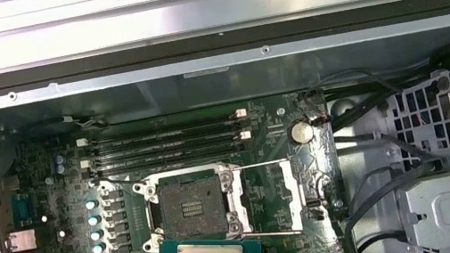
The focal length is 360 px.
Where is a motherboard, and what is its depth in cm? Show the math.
Location: (246, 169)
Edges: (12, 208), (346, 208)
Size in the image = 346 − 12 = 334 px
Real size ≈ 30.7 cm
Depth = focal length × real size / size in the image = 360 × 30.7 / 334 = 33.1 cm
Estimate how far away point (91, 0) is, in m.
0.37
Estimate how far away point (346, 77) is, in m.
0.32
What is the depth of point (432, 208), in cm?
24.6
